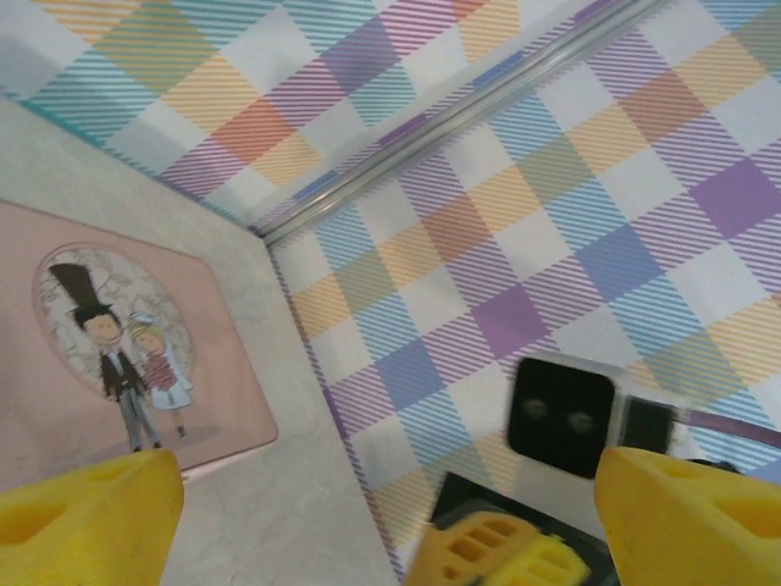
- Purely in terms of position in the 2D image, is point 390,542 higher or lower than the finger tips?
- Lower
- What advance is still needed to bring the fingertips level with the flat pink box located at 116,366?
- 6.5 inches
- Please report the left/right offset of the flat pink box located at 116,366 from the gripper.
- Left 6.2 inches
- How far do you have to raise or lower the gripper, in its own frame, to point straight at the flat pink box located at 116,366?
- Down 3.5 inches
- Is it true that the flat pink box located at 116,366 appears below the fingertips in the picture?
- No
